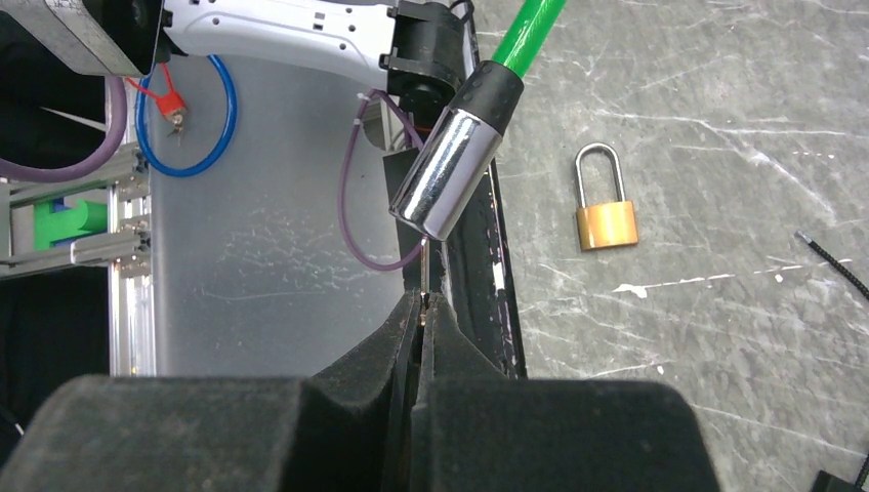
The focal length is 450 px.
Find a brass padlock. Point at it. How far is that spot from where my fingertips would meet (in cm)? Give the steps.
Where the fingertips would meet: pixel (425, 299), depth ≈ 14.9 cm
Brass padlock: pixel (605, 219), depth ≈ 45.9 cm
Forward = object depth - fingertip depth = 45.9 - 14.9 = 31.0 cm
Right of the fingertips ≈ 17.4 cm
Down from the fingertips ≈ -4.3 cm
Total distance = sqrt(forward^2 + right^2 + down^2) = sqrt(31.0^2 + 17.4^2 + (-4.3)^2) = 35.8 cm
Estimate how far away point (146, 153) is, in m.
0.657
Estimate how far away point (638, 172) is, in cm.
47.3
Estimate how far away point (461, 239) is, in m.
0.517
